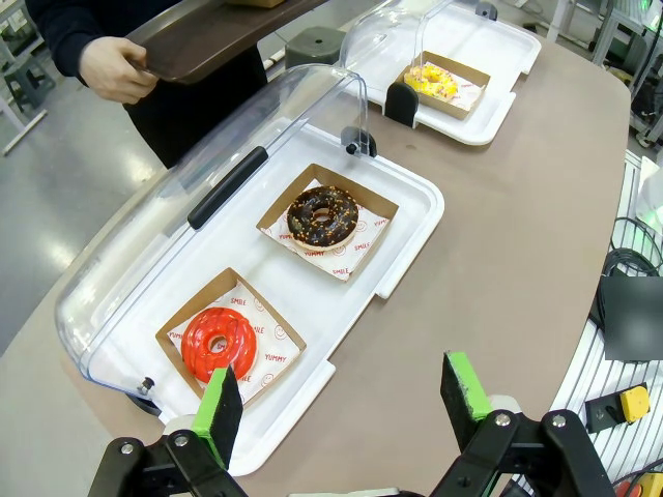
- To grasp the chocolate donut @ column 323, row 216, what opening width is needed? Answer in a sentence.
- I'd put it at 9.1 cm.
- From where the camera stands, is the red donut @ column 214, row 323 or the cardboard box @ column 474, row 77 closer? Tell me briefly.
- The red donut, it seems.
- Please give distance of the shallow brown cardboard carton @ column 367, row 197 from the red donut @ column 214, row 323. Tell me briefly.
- Just about 25.9 cm.
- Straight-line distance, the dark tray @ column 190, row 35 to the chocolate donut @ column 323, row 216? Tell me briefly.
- Looks like 35.3 cm.
